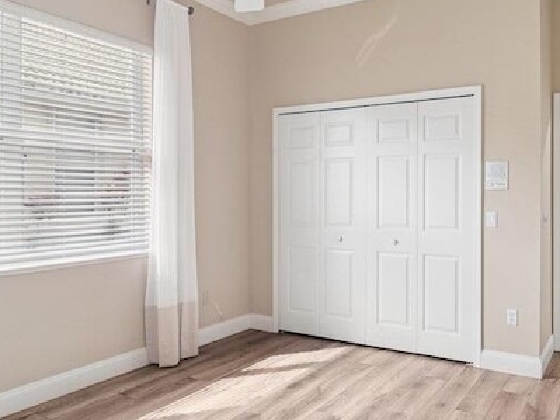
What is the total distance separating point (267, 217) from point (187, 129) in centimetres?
123

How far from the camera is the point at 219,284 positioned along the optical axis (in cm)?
464

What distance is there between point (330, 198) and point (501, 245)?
150cm

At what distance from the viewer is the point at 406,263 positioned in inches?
159

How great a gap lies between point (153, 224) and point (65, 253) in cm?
63

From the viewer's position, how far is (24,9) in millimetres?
3188

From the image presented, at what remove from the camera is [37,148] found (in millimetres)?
3314

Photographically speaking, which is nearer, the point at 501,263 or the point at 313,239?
the point at 501,263

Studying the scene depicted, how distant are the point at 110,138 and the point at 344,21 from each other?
7.00ft

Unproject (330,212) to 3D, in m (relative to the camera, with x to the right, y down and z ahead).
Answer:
(0.45, 0.02, 4.46)

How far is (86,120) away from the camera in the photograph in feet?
11.8

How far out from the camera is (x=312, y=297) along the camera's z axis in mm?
4619

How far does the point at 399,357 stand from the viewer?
3.98 metres

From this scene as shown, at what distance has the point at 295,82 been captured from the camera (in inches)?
182

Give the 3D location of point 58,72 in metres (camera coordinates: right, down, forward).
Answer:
(-1.40, -0.88, 3.41)

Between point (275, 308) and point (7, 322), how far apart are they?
226 centimetres

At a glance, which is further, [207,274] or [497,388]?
[207,274]

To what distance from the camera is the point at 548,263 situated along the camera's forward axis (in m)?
3.77

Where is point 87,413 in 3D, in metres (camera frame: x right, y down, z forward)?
(-1.11, 1.19, 3.21)

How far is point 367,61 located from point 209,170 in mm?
1636
